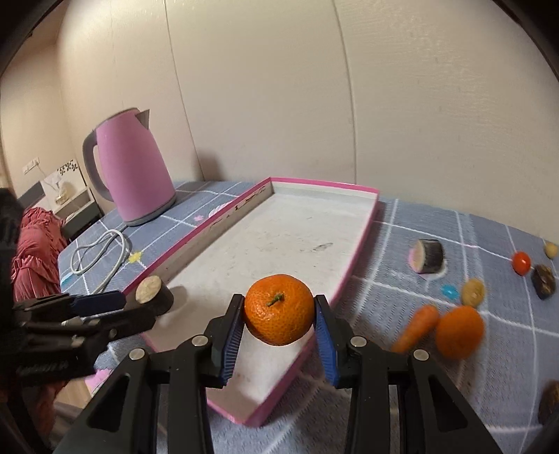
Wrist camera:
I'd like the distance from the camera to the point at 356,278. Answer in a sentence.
The depth of the point at 356,278 is 0.192 metres.
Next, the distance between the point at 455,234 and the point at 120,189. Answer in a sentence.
Going straight from the point at 455,234 to the point at 120,189 covers 0.565 metres.
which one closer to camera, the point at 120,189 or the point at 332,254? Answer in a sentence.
Between the point at 120,189 and the point at 332,254, the one closer to the camera is the point at 332,254.
